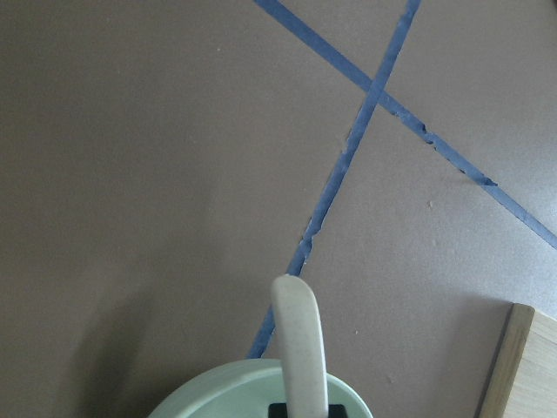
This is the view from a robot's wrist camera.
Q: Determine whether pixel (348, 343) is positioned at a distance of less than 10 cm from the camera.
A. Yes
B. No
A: B
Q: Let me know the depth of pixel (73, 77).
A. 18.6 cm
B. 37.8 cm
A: A
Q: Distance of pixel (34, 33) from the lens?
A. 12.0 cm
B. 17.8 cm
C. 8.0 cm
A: B
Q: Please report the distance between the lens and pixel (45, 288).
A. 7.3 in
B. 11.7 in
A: A
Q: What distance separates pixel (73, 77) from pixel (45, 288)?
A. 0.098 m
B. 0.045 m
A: A
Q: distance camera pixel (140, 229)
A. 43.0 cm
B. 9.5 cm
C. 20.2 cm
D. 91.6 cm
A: C
